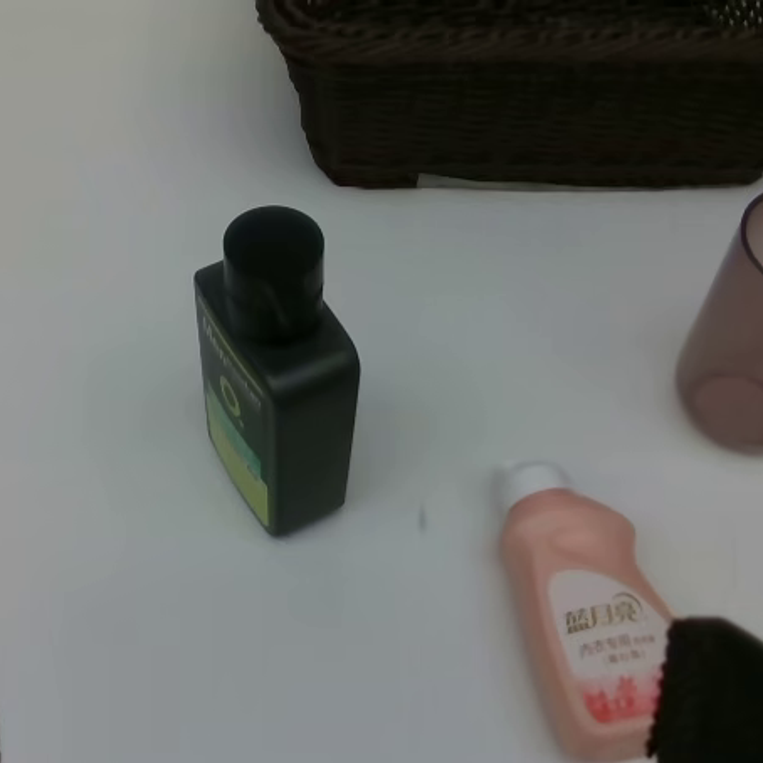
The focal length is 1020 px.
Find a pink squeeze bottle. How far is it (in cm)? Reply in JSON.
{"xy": [595, 620], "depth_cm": 36.8}
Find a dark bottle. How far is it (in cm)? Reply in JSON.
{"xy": [278, 353], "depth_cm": 34.3}
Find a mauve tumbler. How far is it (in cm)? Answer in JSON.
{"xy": [752, 360], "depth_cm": 40.3}
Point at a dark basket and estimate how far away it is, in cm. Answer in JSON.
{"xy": [632, 93], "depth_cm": 48.3}
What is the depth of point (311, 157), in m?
0.563
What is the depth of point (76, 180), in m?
0.548
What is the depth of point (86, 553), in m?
0.419
